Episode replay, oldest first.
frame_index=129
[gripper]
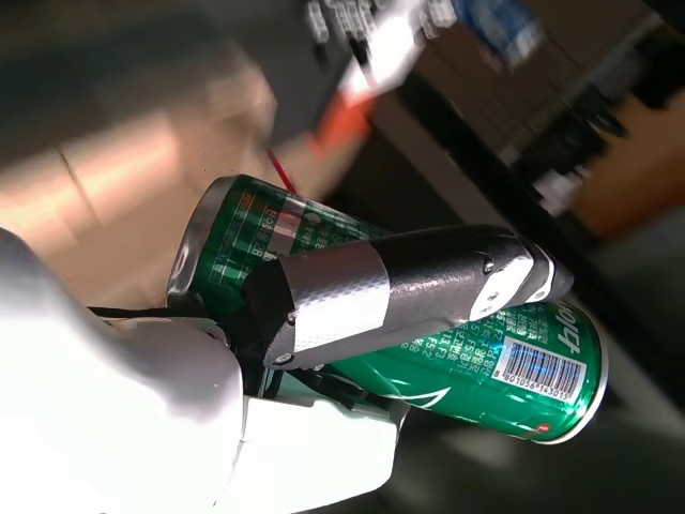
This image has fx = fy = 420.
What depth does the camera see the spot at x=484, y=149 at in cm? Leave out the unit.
62.4
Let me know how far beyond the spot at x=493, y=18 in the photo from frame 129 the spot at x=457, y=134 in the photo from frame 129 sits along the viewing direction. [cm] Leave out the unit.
17.5
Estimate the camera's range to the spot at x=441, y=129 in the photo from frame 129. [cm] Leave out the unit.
64.4
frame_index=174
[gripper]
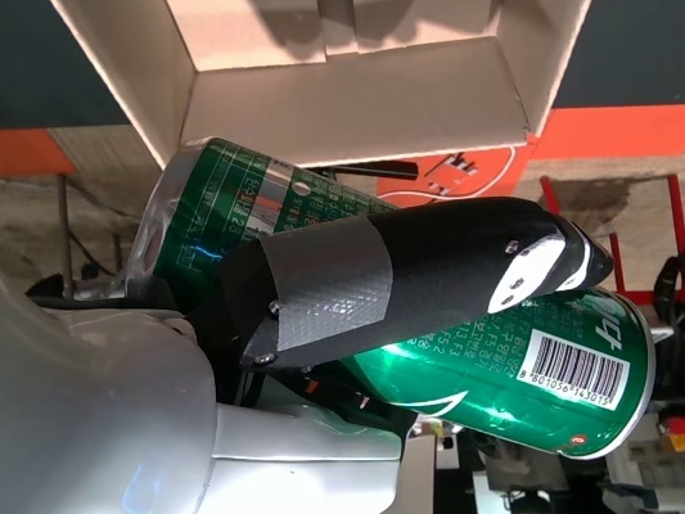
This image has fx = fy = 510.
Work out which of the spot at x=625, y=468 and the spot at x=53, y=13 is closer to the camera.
spot at x=53, y=13
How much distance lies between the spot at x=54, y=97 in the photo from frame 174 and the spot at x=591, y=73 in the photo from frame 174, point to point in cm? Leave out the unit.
41.3
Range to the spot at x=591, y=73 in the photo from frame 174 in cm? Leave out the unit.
38.3
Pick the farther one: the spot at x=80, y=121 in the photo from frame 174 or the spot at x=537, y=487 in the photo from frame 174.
spot at x=537, y=487 in the photo from frame 174
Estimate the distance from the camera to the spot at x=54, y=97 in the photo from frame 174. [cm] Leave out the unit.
38.1
